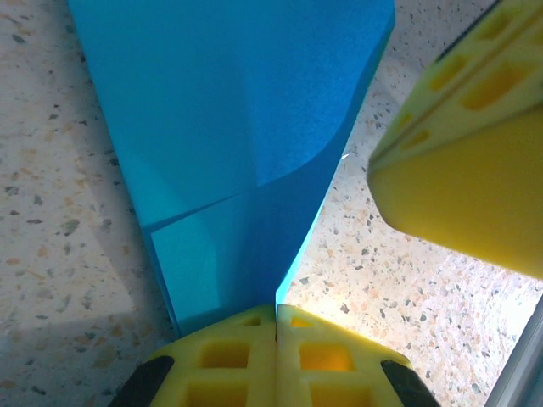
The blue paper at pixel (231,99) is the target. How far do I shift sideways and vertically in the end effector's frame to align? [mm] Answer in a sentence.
In gripper coordinates, pointing the fingers straight at the blue paper at pixel (231,99) calls for a shift of 15 mm to the left and 54 mm up.
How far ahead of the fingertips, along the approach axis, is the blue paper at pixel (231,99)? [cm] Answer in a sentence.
The along-axis distance from the fingertips to the blue paper at pixel (231,99) works out to 4.1 cm.
